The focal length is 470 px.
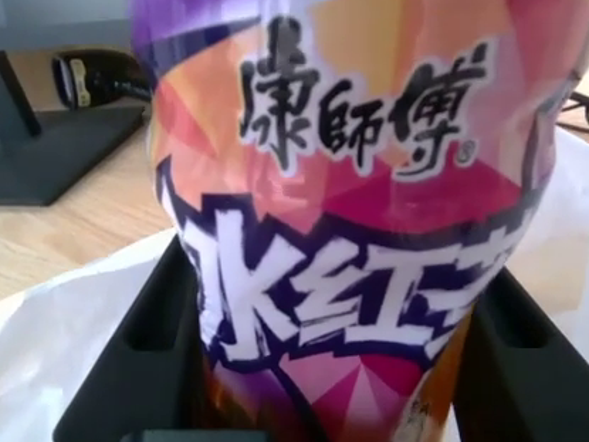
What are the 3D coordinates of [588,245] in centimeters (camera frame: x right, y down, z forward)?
(8.5, 0.7, 13.4)

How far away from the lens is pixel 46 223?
0.319 m

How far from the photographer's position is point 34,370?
0.404ft

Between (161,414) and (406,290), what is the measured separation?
0.040 m

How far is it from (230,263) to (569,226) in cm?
11.9

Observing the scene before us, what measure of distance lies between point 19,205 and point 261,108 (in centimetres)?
35.1

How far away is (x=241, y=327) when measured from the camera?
6.6 cm

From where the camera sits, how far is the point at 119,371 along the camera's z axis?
0.073 m

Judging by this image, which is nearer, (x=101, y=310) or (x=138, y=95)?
(x=101, y=310)

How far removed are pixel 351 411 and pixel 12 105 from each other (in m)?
0.450

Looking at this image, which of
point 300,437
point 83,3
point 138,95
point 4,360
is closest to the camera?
point 300,437

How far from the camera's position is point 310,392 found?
70mm

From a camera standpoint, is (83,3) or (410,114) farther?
(83,3)

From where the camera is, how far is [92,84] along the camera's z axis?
0.494 m

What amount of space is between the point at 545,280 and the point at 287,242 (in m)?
0.114

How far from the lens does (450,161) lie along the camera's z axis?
0.054 metres

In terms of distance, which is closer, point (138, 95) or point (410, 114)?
point (410, 114)

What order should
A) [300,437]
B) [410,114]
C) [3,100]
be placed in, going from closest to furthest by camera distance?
[410,114] → [300,437] → [3,100]

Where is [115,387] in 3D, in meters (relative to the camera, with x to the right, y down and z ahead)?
(-0.028, 0.026, 0.070)

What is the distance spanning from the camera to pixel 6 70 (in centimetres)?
40.1

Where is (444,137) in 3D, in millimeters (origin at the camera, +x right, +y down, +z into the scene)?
(17, -9, 52)

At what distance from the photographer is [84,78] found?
49.0cm
